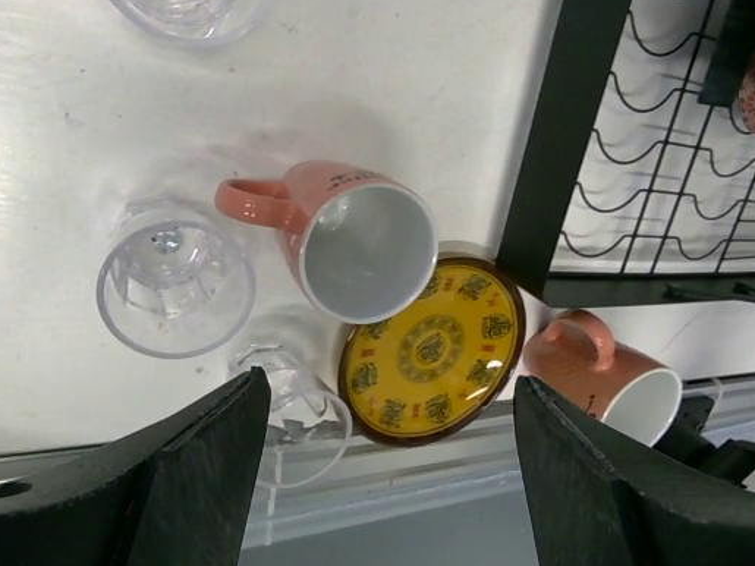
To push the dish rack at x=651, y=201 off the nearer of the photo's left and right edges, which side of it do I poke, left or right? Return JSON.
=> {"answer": "left"}
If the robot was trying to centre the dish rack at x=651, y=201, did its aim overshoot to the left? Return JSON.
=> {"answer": "yes"}
